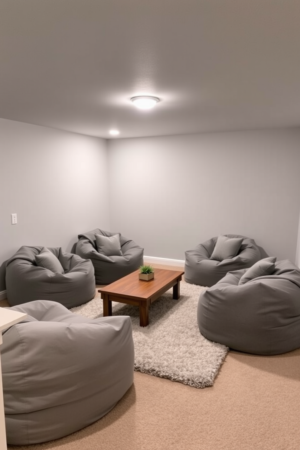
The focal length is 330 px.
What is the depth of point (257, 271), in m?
3.459
